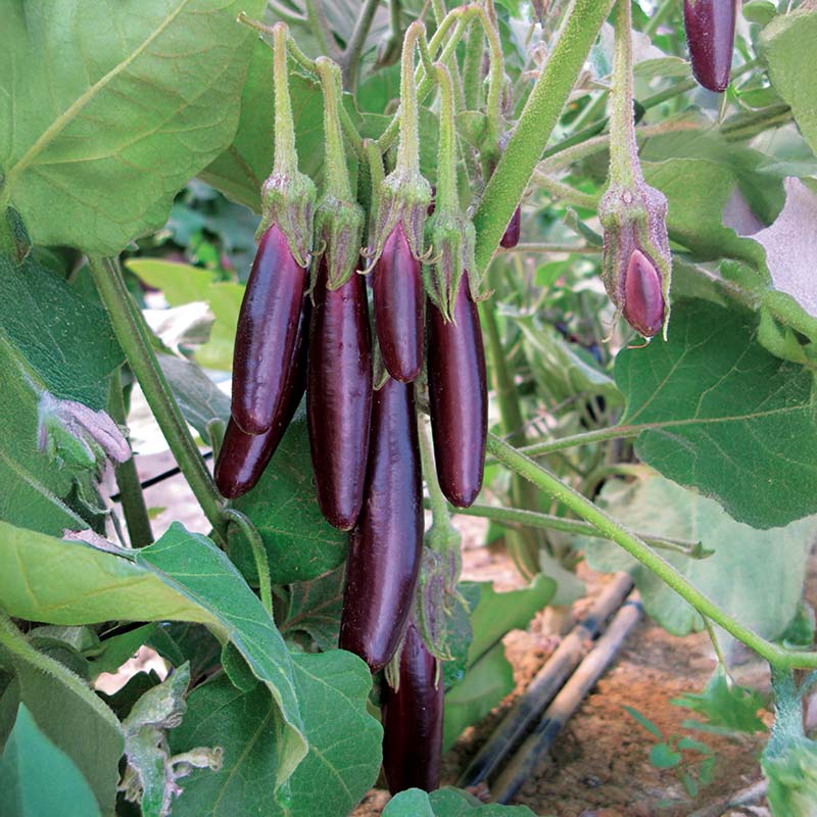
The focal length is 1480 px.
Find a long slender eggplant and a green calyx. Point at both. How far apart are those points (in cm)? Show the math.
Long slender eggplant: at (385, 532), depth ≈ 60.6 cm
Green calyx: at (286, 174), depth ≈ 58.2 cm
Gap in the image plane ≈ 14.8 cm
Depth gap = 60.6 - 58.2 = 2.4 cm
Straight-line distance = sqrt(gap in the image plane^2 + depth gap^2) = sqrt(14.8^2 + 2.4^2) = 15.0 cm
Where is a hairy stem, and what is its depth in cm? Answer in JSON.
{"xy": [155, 385], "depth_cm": 67.7}
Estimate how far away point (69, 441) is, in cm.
57.0
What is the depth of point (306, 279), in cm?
59.9
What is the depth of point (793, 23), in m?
0.63
